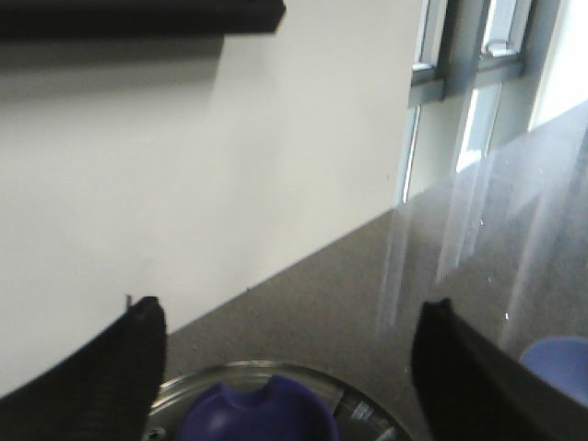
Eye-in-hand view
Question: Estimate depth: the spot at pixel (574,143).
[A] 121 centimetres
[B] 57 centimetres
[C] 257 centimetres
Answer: A

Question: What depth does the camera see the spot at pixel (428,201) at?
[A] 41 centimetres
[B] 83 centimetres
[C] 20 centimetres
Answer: B

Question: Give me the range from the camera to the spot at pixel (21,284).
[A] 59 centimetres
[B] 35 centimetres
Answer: B

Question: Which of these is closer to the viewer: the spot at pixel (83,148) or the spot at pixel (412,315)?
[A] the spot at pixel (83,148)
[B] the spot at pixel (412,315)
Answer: A

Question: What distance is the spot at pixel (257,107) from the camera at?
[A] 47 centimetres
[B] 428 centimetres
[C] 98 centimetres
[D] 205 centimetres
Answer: A

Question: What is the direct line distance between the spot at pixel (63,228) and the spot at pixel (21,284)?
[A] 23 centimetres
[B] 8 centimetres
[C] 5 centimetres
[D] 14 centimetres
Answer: C

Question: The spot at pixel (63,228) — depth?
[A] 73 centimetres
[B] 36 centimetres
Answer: B

